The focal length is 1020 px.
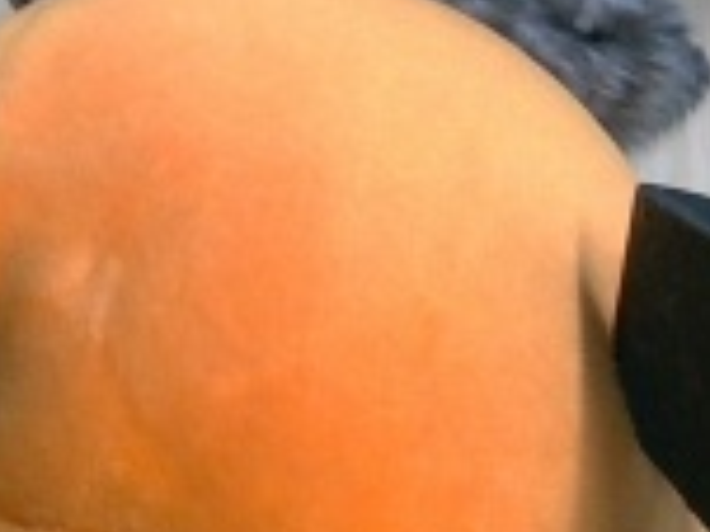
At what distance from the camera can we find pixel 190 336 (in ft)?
0.294

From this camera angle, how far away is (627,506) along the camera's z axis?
0.327ft

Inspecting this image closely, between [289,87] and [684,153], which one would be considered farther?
[684,153]

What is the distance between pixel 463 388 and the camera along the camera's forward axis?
0.095 metres

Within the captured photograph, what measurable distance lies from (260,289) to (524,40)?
100 millimetres

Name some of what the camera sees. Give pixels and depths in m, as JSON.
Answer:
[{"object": "toy", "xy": [256, 346], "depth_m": 0.090}]

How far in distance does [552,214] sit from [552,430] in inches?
0.90

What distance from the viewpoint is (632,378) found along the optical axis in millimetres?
102

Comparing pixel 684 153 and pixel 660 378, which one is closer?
pixel 660 378

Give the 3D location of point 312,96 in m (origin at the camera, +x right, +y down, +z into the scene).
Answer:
(-0.004, -0.017, 0.100)

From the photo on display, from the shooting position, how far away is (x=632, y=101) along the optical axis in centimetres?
18.7

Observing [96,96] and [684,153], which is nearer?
[96,96]

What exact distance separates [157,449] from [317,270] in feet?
0.069

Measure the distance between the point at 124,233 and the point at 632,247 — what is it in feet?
0.156

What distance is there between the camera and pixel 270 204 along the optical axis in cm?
9.4

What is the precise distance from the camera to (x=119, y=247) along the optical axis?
0.093m

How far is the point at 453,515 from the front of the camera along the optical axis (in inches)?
3.59

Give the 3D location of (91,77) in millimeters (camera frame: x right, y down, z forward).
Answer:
(-27, -19, 100)
